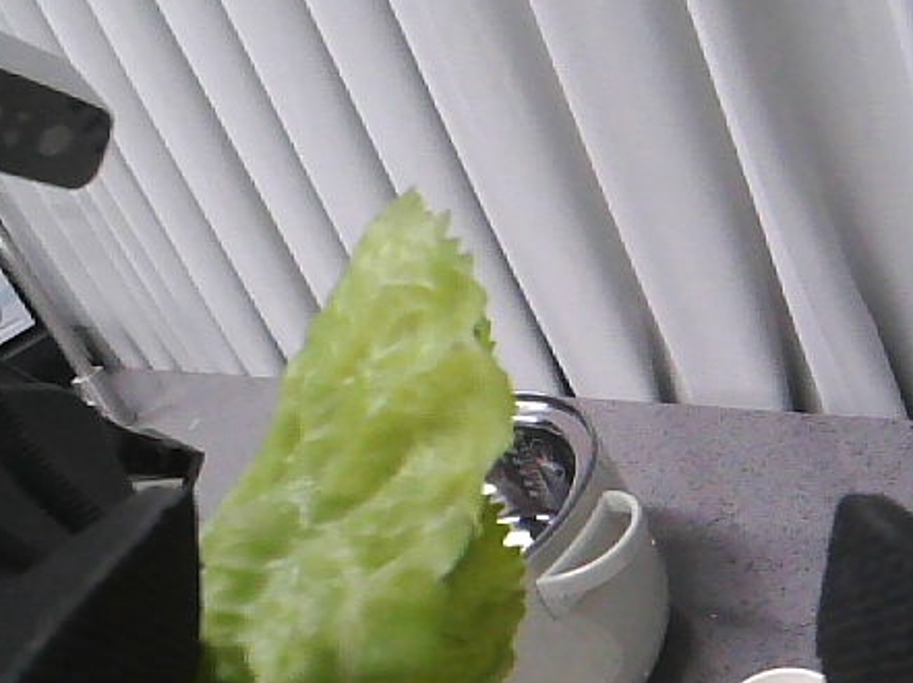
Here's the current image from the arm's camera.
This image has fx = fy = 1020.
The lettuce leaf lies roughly 25 millimeters from the fingertips.
